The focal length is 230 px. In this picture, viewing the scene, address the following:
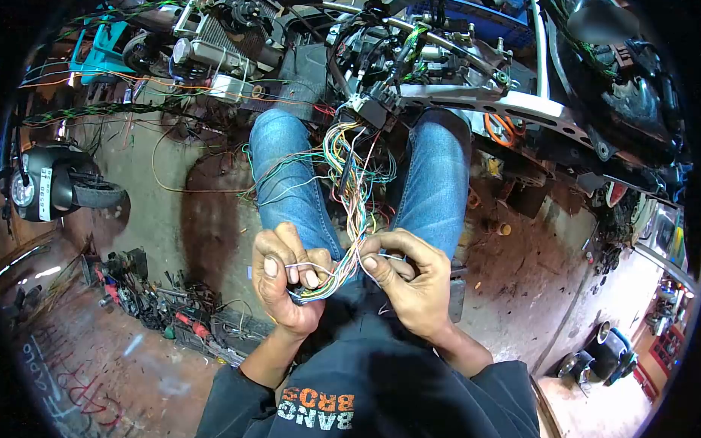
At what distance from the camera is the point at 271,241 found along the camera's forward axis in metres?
0.186

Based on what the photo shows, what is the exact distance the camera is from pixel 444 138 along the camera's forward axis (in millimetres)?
337

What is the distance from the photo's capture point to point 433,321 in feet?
0.717

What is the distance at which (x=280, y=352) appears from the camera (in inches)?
10.45

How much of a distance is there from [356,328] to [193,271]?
102.5 centimetres

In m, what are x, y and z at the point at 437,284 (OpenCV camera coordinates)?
(0.084, 0.063, 0.208)

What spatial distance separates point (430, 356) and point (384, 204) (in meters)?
0.577

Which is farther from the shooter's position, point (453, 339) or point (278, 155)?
point (278, 155)

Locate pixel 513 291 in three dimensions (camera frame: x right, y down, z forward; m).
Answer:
(0.847, 0.371, 0.941)

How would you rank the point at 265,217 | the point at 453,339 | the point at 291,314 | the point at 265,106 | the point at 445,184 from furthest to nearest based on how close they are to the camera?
1. the point at 265,106
2. the point at 265,217
3. the point at 445,184
4. the point at 453,339
5. the point at 291,314

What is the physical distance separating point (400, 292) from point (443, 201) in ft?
0.692

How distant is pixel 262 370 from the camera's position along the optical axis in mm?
280

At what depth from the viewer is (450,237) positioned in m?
0.389

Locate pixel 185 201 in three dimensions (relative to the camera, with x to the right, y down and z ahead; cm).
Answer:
(-79.2, -9.0, 90.5)

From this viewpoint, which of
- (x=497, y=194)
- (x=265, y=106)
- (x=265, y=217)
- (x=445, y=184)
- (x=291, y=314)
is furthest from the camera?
(x=497, y=194)

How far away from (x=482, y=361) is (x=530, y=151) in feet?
1.555

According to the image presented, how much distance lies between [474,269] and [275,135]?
3.125 ft

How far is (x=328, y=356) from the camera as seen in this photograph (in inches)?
12.57

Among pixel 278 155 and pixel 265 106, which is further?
pixel 265 106

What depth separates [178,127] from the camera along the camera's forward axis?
816mm

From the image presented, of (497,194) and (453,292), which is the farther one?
(497,194)

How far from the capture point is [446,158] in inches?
13.56

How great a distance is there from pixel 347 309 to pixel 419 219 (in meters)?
0.210
